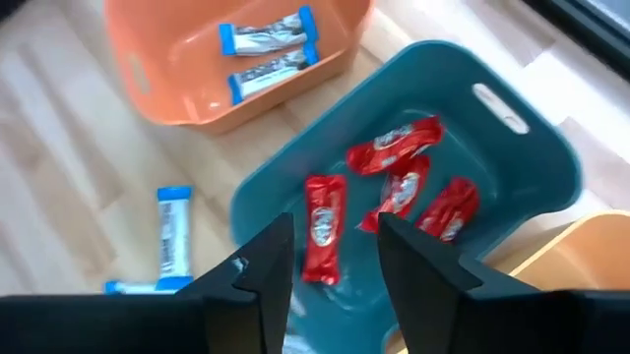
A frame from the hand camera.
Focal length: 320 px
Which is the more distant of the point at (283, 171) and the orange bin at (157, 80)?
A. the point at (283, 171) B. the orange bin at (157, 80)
B. the orange bin at (157, 80)
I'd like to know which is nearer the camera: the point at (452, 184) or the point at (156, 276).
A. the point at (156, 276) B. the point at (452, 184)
B. the point at (452, 184)
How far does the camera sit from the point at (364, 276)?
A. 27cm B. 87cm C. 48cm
A. 27cm
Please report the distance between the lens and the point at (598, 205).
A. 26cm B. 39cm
A. 26cm
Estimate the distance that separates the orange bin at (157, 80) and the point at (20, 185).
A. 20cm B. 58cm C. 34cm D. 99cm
A. 20cm
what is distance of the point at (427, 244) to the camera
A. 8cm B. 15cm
A. 8cm
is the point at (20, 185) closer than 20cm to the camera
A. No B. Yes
A. No
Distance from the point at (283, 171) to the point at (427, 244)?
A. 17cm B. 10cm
A. 17cm
